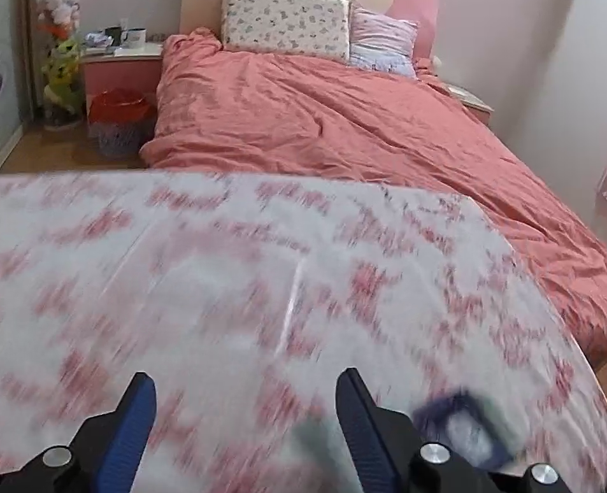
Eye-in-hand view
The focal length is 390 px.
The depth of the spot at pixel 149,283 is 0.22m.
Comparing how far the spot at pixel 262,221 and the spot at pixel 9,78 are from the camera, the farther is the spot at pixel 9,78.
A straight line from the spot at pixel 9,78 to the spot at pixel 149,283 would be 2.10m long.
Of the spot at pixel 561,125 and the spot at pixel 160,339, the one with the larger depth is the spot at pixel 561,125.
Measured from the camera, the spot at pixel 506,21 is 2.29m away.
